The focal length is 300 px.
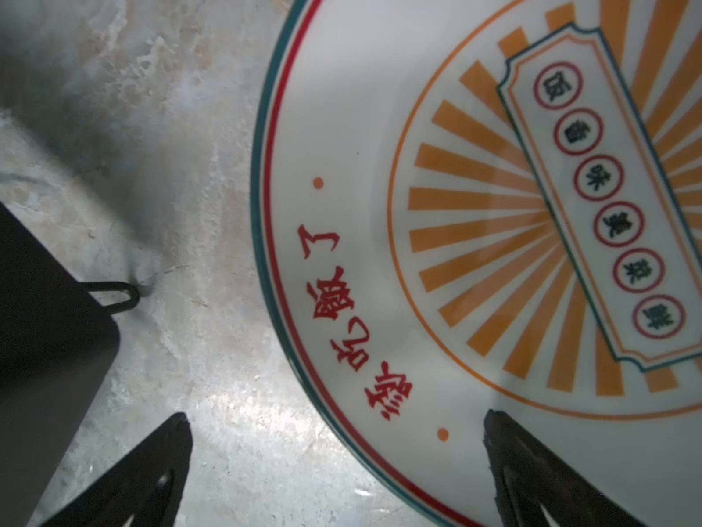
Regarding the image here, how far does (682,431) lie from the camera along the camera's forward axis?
92 mm

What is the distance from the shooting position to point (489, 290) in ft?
0.33

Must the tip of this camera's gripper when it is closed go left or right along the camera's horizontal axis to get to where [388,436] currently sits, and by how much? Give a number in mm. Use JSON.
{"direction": "right", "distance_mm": 18}

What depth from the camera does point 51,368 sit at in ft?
0.29

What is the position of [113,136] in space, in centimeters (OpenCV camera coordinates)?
(-10.9, -5.4, 12.9)

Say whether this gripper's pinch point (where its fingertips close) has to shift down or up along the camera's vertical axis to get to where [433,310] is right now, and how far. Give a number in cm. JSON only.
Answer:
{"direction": "up", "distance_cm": 3.4}

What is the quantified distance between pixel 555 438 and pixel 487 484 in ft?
0.09

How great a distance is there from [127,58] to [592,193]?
0.605ft

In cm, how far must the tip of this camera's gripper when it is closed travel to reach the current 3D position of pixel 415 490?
3.2

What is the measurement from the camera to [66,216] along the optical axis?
0.453 feet

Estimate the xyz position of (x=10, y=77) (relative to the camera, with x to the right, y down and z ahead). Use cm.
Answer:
(-16.9, -8.6, 13.7)

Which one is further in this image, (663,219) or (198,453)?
(198,453)

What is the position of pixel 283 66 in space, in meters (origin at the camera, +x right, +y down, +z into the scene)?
(-0.021, -0.057, 0.089)

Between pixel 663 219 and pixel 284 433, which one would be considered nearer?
pixel 663 219

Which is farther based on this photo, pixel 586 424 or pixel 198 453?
pixel 198 453

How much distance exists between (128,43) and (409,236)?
14.4 centimetres

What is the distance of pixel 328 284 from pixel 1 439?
0.348 feet

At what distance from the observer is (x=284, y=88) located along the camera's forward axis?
3.58 inches

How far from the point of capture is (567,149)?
9.2 centimetres

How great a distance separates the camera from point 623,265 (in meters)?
0.09

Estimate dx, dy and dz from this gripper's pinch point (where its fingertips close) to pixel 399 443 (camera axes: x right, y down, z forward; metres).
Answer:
(0.022, 0.006, 0.005)

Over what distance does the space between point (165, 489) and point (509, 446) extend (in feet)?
0.31

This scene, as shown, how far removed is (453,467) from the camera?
10.0 cm

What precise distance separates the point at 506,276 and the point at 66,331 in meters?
0.15

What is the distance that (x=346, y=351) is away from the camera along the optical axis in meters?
0.10
